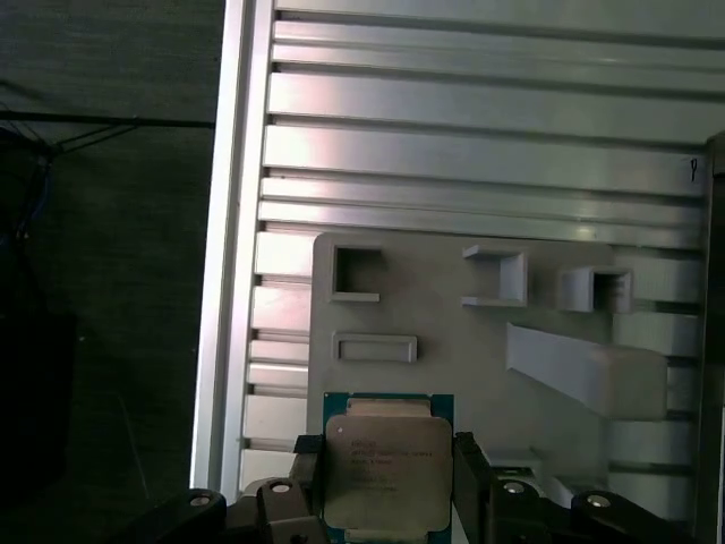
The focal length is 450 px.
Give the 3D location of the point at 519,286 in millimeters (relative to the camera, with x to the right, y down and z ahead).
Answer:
(101, 6, 286)

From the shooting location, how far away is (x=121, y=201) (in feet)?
3.887

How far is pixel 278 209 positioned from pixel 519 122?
19.0cm

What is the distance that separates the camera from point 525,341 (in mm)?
292

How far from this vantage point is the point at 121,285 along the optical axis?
1.173 meters

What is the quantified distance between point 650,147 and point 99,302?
124.2 centimetres

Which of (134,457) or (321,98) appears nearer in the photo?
(321,98)

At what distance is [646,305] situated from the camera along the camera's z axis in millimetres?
330

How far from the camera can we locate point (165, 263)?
46.23 inches

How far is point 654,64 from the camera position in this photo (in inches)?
13.11

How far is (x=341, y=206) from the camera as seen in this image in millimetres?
331

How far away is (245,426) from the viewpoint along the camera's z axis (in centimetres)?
32.7

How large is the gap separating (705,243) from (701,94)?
11.3 centimetres

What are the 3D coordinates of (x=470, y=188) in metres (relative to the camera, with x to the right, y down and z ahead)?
(0.081, -0.065, 0.332)

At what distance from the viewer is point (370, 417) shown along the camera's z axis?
5.96 inches

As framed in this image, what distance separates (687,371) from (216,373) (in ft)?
1.132

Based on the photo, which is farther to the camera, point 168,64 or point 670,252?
point 168,64

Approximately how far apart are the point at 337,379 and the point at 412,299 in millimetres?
78

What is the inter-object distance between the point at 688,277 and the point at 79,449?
1.346 meters

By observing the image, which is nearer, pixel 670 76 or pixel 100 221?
pixel 670 76

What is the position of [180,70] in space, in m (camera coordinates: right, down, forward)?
(-0.484, -0.554, 1.201)
